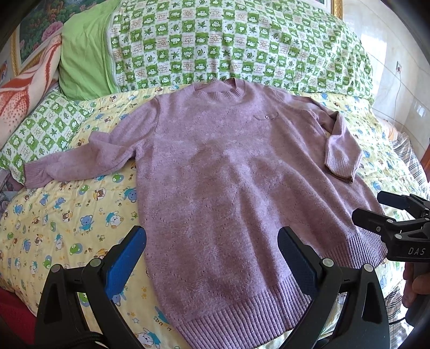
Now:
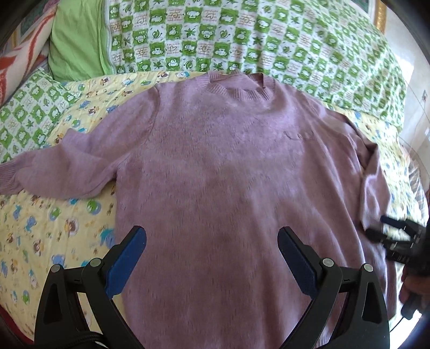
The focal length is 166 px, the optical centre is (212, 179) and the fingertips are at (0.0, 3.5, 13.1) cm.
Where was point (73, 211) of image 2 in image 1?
[101, 184]
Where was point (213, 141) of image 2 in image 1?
[200, 127]
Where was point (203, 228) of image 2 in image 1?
[197, 175]
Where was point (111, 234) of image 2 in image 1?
[132, 191]
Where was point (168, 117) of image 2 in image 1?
[167, 117]
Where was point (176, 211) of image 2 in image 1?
[178, 169]
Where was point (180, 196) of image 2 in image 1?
[180, 160]
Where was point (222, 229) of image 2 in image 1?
[210, 173]
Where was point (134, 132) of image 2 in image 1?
[144, 128]
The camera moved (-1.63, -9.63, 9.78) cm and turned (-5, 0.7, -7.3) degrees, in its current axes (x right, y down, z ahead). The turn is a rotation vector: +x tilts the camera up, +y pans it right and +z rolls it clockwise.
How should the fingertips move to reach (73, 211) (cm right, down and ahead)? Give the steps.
In image 1: (101, 184)
Lens distortion: too large to triangulate
Depth ~ 18.6 cm
Right of the camera ~ -21.7 cm
Down from the camera ~ 5.1 cm
From the fingertips = (right, down, depth) - fingertips = (-21.7, 5.1, 18.6) - (0.0, 3.5, 13.1) = (-21.7, 1.6, 5.5) cm
Between the fingers? no
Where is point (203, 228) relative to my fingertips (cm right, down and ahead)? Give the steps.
In image 1: (197, 175)
Lens distortion: small
Corrected for the turn = (197, 175) rotated by (5, -0.7, 7.3) degrees = (196, 158)
Shift in y = 158 - 228 = -70 px
Pixels from centre = 158 - 179 = -21 px
Depth = (focal length * move down - pixels from centre * move ahead) / shift = (166 * (-9.63) - (-21) * 9.78) / (-70) = (-1598.58 - (-205.38)) / (-70) = -1393.2 / (-70) = 19.9 cm
Right of the camera ~ -1.2 cm
Down from the camera ~ 6.2 cm
From the fingertips = (right, down, depth) - fingertips = (-1.2, 6.2, 19.9) - (0.0, 3.5, 13.1) = (-1.2, 2.7, 6.8) cm
Between the fingers? no
